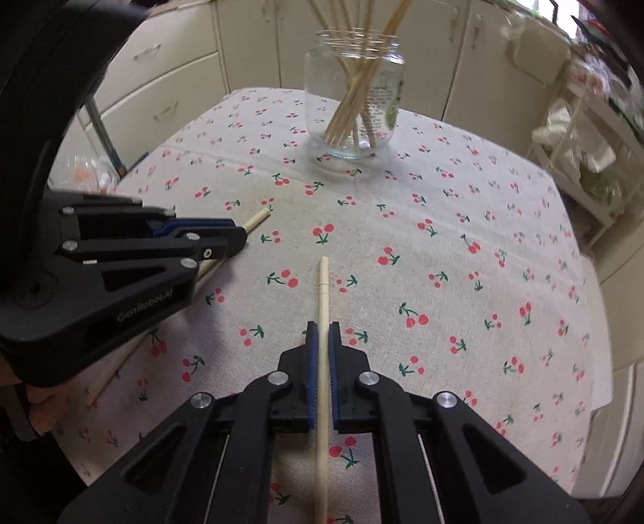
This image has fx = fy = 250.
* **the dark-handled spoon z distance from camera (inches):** no dark-handled spoon visible
